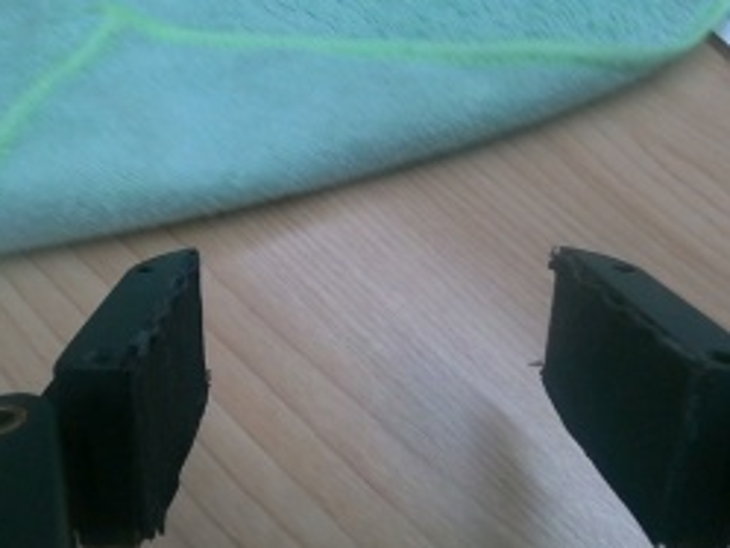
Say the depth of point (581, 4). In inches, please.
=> Point (581, 4) sits about 7.6 inches away.
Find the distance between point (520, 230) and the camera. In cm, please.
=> It's about 16.2 centimetres away.
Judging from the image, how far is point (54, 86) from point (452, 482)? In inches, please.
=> About 6.6 inches.
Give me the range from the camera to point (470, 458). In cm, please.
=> Maybe 13.9 centimetres.
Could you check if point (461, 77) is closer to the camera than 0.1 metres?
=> no
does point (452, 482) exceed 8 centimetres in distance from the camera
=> yes
